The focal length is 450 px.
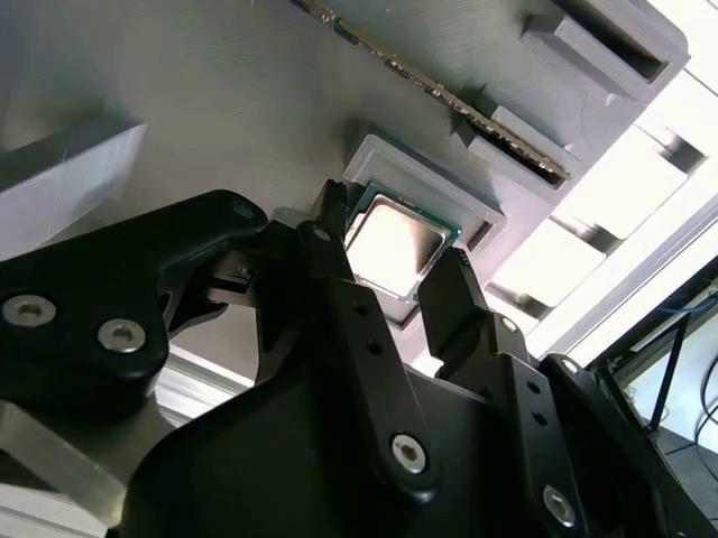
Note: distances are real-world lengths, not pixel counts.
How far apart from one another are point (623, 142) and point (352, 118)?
0.316ft

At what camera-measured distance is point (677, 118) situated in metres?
0.15

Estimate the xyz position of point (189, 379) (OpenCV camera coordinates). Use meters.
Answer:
(-0.087, 0.058, 0.227)

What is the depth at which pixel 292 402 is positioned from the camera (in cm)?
7.2

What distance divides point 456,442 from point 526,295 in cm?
13.1

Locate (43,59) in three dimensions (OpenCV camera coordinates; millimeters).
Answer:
(-104, -68, 145)

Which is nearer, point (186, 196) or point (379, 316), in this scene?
point (379, 316)

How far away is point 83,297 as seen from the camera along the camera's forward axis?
2.70 inches

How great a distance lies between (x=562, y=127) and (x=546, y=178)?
2.7cm

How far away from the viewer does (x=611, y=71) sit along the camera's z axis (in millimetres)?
117

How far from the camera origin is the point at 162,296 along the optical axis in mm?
86

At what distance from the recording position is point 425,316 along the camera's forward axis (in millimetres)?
149

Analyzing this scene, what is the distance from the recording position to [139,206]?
171mm

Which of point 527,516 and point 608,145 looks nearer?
point 527,516

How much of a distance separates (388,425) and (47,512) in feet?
1.15

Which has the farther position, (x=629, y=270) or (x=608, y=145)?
(x=629, y=270)

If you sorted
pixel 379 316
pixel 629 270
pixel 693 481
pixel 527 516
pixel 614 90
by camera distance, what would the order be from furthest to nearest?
1. pixel 693 481
2. pixel 629 270
3. pixel 614 90
4. pixel 379 316
5. pixel 527 516

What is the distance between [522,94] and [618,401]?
1147 millimetres

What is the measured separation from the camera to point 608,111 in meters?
0.14

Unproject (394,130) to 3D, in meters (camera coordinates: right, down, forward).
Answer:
(0.012, -0.046, 0.151)

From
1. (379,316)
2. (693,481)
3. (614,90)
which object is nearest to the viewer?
(379,316)

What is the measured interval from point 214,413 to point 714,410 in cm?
156.0

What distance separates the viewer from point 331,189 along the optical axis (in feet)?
0.47
